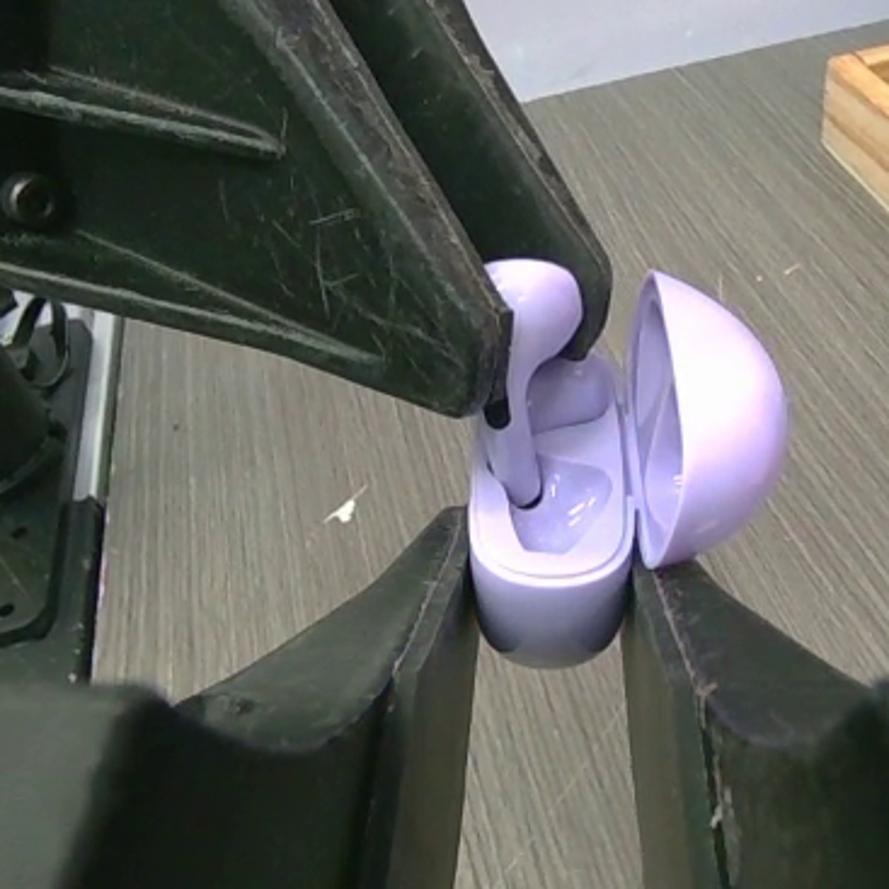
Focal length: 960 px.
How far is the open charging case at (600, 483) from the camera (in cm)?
11.7
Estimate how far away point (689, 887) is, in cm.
6.2
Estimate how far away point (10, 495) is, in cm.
39.4
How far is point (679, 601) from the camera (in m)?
0.103
